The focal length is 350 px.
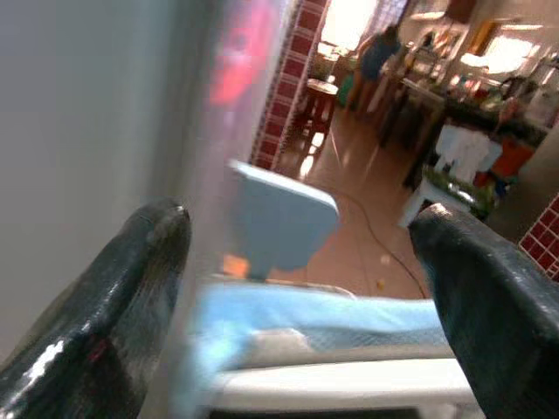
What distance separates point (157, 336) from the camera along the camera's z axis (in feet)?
0.26

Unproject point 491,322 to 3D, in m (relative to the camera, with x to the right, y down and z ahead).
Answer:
(0.042, 0.023, 0.068)

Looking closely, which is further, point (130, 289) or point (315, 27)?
point (315, 27)

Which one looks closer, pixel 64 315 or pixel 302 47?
pixel 64 315

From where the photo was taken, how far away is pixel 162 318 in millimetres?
83

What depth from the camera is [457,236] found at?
80 millimetres

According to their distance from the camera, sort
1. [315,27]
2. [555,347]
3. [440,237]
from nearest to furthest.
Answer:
[555,347] < [440,237] < [315,27]

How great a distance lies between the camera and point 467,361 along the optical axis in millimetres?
78

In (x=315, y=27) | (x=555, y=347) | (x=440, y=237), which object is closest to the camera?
(x=555, y=347)

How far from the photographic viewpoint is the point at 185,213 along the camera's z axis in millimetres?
97

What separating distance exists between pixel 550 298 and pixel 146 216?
3.23 inches

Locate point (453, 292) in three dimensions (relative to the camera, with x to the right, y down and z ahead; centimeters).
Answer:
(4.0, 2.0, 8.1)

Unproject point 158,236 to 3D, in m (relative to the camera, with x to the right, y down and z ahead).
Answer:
(-0.026, 0.007, 0.077)

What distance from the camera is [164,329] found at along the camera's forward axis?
0.09 m

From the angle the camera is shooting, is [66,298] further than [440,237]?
No

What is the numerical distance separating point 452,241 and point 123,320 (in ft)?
0.23

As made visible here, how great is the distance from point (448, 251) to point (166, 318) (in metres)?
0.07

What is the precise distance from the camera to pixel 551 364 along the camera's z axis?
5.7 centimetres

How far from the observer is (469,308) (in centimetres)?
7.5

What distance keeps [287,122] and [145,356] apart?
2.681 ft

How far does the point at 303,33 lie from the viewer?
2.529 ft

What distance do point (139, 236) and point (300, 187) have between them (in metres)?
0.54
